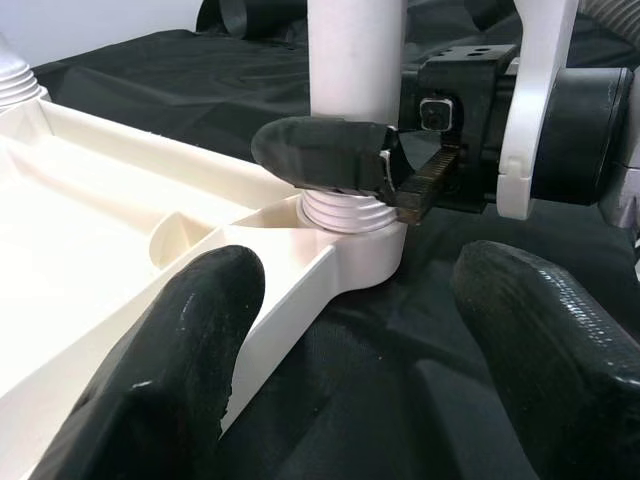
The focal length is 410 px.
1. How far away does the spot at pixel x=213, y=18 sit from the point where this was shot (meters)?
0.628 meters.
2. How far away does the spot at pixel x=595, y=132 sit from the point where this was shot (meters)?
0.130 meters.
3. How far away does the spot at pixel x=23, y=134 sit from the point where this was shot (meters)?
0.288 meters.
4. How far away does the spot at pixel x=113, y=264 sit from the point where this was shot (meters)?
0.217 meters.
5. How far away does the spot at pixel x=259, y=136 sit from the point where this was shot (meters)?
0.164 meters.
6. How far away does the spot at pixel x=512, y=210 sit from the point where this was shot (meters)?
0.149 meters.
